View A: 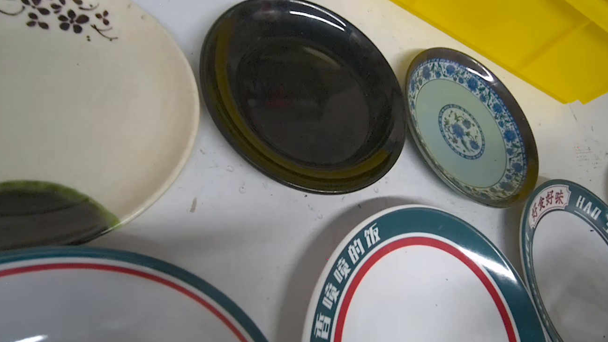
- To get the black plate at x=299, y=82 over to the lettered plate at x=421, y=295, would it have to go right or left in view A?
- right
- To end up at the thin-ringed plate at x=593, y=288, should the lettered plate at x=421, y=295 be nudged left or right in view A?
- right
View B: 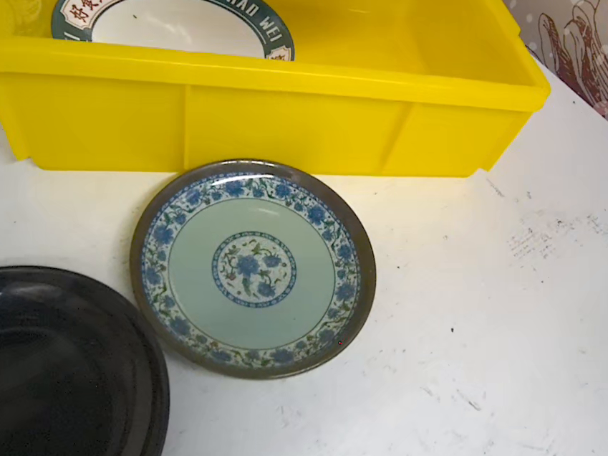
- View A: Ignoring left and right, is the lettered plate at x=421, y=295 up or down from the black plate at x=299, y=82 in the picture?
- down
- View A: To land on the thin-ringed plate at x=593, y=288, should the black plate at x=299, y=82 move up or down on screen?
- down
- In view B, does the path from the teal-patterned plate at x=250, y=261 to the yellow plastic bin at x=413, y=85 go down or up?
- up
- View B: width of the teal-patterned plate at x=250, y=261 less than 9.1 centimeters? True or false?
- false
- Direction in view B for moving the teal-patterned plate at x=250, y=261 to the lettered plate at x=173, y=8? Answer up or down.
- up
